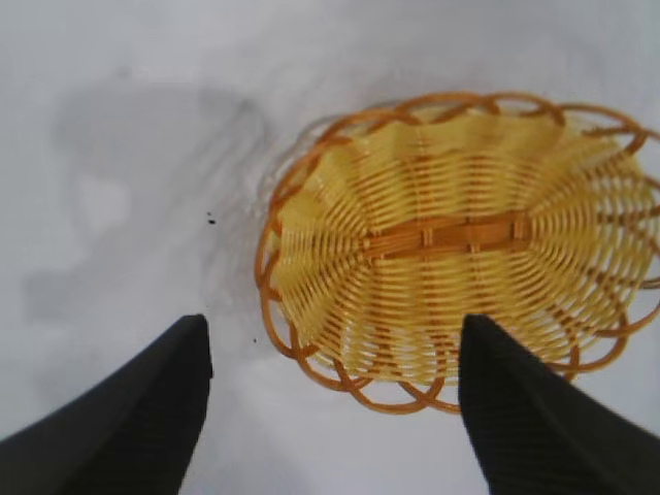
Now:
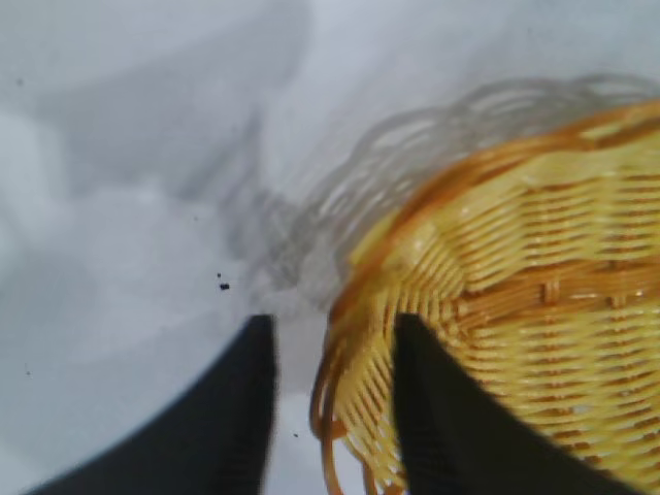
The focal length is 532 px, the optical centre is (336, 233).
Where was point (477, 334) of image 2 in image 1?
[378, 263]
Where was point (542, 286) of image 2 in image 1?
[421, 233]
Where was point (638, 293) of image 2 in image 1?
[488, 243]
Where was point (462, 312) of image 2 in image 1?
[366, 246]
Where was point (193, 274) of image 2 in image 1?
[188, 213]
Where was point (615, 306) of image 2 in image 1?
[472, 252]
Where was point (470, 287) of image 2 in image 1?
[371, 229]
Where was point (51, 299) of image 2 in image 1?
[92, 221]
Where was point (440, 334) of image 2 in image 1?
[352, 262]
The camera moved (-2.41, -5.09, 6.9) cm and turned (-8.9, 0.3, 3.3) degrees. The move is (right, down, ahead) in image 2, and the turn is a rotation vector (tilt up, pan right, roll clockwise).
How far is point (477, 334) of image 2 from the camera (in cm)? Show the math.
In image 1: (378, 263)
Lens distortion: small
Without the rotation = (378, 263) rotated by (8.9, -0.3, -3.3) degrees = (375, 178)
Disparity in y = 178 - 334 = -156 px
Pixels from centre = 178 - 233 = -55 px
Depth = (focal length * move down - pixels from centre * move ahead) / disparity = (532 * (-5.09) - (-55) * 6.9) / (-156) = (-2707.88 - (-379.5)) / (-156) = -2328.38 / (-156) = 14.9 cm
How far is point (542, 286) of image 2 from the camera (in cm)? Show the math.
In image 1: (421, 233)
Lens distortion: small
Without the rotation = (421, 233) rotated by (8.9, -0.3, -3.3) degrees = (417, 145)
Disparity in y = 145 - 286 = -141 px
Pixels from centre = 145 - 233 = -88 px
Depth = (focal length * move down - pixels from centre * move ahead) / disparity = (532 * (-5.09) - (-88) * 6.9) / (-141) = (-2707.88 - (-607.2)) / (-141) = -2100.68 / (-141) = 14.9 cm
